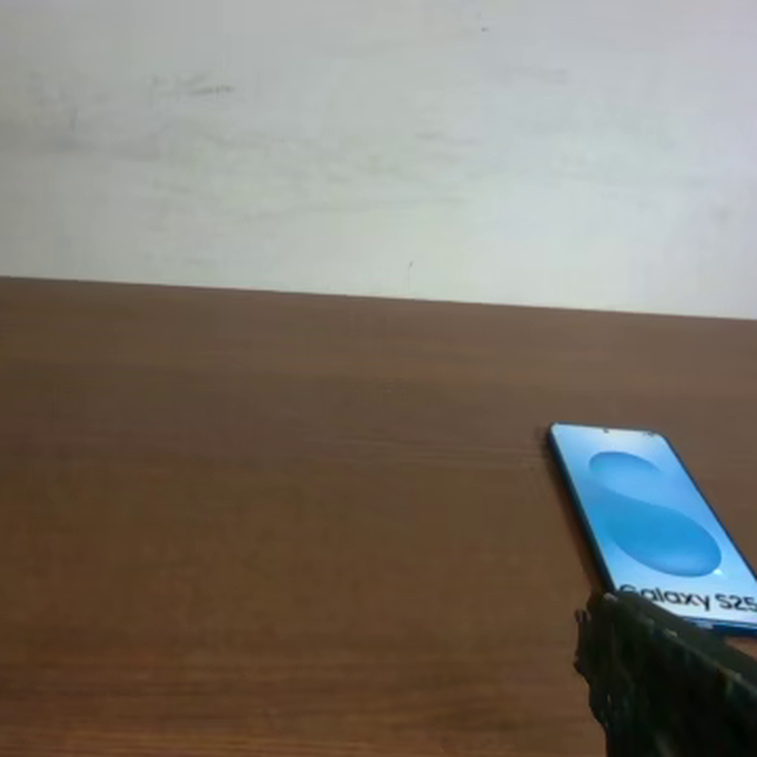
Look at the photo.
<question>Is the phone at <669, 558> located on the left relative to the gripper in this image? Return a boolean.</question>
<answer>False</answer>
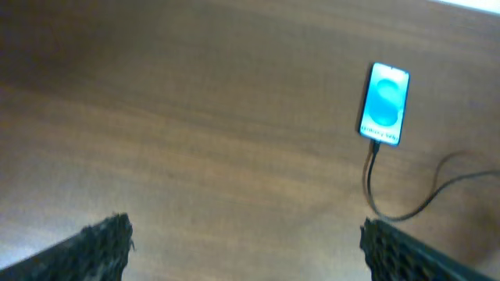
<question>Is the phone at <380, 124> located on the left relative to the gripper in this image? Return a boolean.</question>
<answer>False</answer>
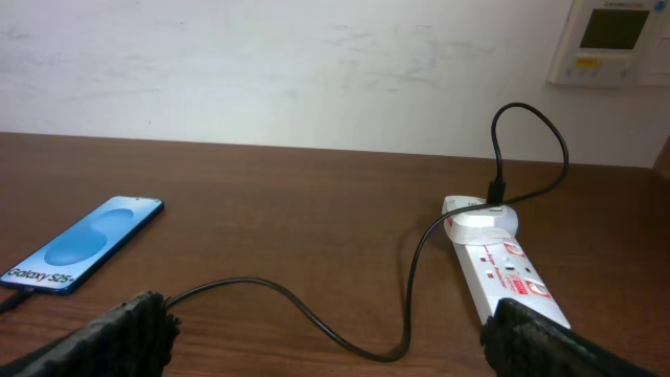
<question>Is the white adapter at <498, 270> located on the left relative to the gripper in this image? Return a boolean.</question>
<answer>False</answer>
